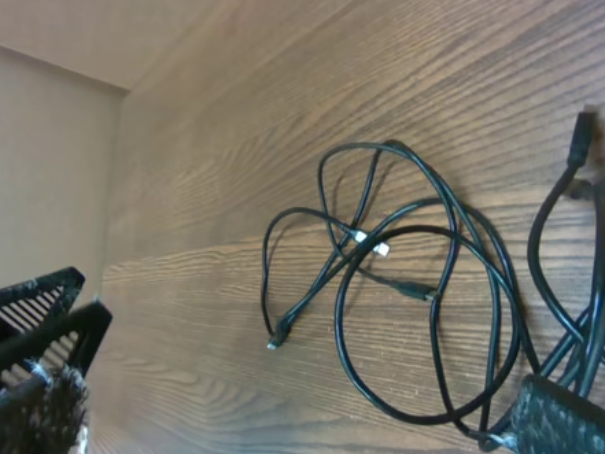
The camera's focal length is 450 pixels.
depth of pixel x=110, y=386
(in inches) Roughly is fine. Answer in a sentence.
The depth of pixel x=110, y=386 is 31 inches.
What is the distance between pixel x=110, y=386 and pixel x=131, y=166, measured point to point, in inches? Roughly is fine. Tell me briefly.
Straight-line distance, pixel x=110, y=386 to pixel x=131, y=166: 16 inches.
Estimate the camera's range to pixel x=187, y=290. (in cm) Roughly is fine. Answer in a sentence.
The estimated depth of pixel x=187, y=290 from the camera is 61 centimeters.
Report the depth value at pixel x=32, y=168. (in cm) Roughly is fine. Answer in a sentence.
The estimated depth of pixel x=32, y=168 from the camera is 86 centimeters.
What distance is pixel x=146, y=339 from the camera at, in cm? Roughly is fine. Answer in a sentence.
In camera coordinates, pixel x=146, y=339 has a depth of 70 centimeters.
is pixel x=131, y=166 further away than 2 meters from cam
no
